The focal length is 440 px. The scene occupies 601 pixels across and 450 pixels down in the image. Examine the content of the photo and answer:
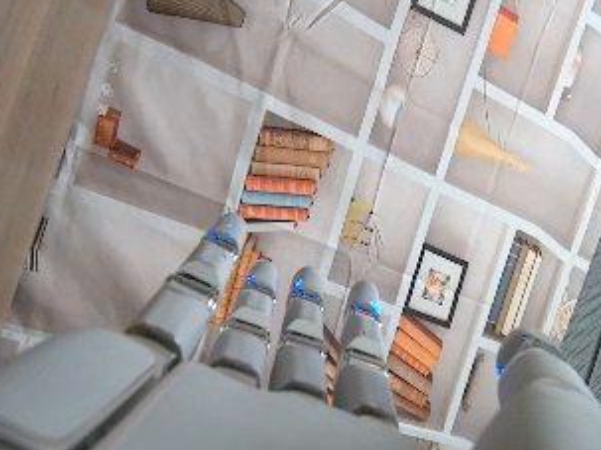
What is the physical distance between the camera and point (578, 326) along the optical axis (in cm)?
153.8

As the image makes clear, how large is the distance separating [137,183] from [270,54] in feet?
0.796

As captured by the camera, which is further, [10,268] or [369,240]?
[369,240]

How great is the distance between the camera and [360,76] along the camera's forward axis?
677 millimetres

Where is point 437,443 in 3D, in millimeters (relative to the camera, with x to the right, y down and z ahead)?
(246, 361, 734)

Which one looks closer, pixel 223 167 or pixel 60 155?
pixel 60 155

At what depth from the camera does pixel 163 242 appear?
0.617 meters

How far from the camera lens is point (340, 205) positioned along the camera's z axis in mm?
675

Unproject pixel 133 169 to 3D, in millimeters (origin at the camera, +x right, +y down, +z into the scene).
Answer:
(-216, -63, 607)

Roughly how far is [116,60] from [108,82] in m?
0.027

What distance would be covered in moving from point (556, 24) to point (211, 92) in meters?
0.571

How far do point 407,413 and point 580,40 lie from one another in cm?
65.2

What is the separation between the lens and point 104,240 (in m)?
0.600

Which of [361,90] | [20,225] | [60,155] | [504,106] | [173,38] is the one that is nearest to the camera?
[20,225]

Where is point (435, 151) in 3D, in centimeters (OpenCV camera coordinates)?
(21.6, -10.4, 70.9)

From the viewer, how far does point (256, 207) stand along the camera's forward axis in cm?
64.7

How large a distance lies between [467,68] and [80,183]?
0.584 metres

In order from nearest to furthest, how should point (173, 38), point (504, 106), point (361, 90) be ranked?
point (173, 38), point (361, 90), point (504, 106)

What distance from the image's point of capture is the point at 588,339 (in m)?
1.481

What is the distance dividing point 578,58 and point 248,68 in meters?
0.558

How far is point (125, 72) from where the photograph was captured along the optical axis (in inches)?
23.82

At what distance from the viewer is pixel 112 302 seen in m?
0.603

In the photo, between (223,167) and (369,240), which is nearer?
(223,167)
